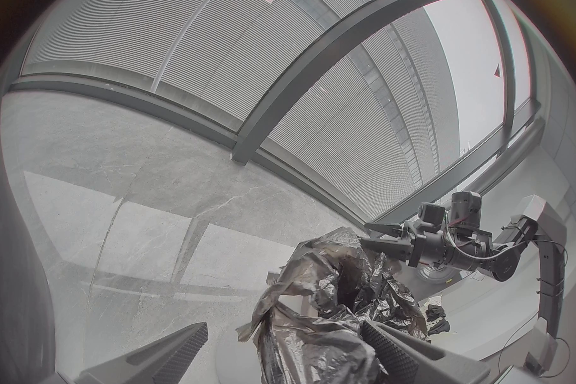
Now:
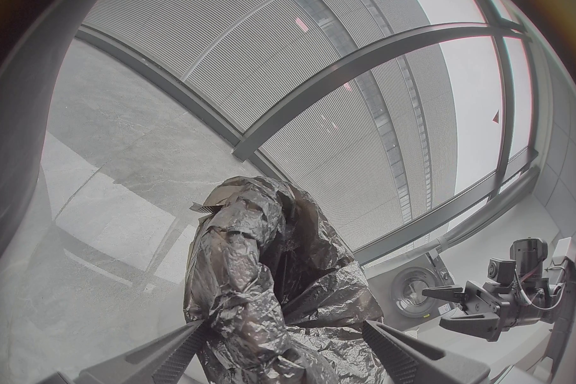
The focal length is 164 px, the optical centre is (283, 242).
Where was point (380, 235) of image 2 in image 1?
[395, 203]
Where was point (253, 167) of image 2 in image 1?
[257, 167]
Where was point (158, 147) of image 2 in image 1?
[156, 184]
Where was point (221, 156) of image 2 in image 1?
[222, 166]
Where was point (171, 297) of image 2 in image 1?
[225, 343]
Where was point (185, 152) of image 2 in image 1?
[185, 179]
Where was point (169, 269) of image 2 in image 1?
[214, 318]
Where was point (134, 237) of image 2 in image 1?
[171, 301]
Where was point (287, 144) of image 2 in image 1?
[287, 133]
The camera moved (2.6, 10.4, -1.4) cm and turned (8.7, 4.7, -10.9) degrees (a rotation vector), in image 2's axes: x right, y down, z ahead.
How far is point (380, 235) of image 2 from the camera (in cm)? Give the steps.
Same point in image 1: (395, 203)
Lens distortion: too large to triangulate
Estimated depth ≈ 145.7 cm
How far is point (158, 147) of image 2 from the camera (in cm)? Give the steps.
Same point in image 1: (156, 184)
Lens distortion: too large to triangulate
Estimated depth ≈ 33.1 cm
